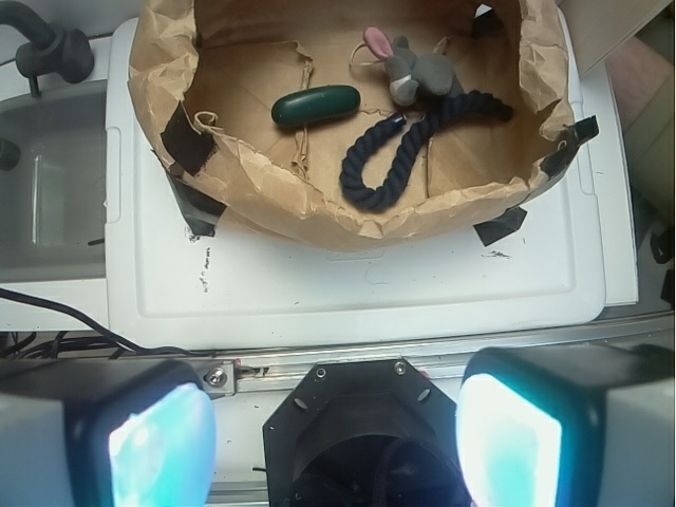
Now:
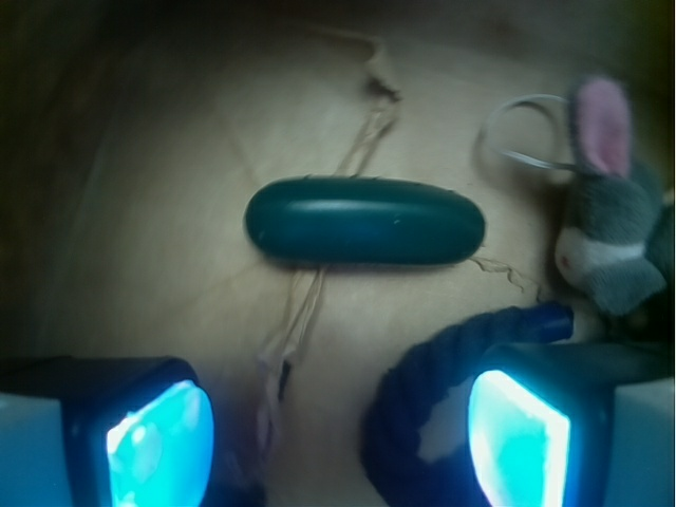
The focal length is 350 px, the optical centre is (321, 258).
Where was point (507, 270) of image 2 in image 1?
[378, 111]
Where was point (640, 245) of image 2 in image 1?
[408, 75]
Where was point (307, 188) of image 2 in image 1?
[290, 96]
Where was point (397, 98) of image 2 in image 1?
[311, 59]
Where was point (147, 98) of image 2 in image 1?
[214, 90]
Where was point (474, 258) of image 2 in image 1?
[363, 110]
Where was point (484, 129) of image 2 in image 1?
[350, 60]
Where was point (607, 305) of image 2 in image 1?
[403, 101]
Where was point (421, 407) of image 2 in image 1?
[358, 165]
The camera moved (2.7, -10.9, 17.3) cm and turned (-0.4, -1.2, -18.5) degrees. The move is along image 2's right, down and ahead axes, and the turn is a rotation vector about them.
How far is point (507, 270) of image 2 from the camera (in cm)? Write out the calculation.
Match in image 1: (378, 111)
Lens distortion: small
Corrected for the turn = (378, 111) rotated by (0.4, 1.2, 18.5) degrees = (430, 135)
Disparity in y = 135 - 270 = -135 px
Pixels from centre = 135 - 258 = -123 px
Depth = (focal length * move down - pixels from centre * move ahead) / disparity = (350 * (-10.9) - (-123) * 17.3) / (-135) = (-3815 - (-2127.9)) / (-135) = -1687.1 / (-135) = 12.5 cm
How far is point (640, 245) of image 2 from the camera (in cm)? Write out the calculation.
Match in image 1: (408, 75)
Lens distortion: too large to triangulate
Depth ≈ 8.7 cm
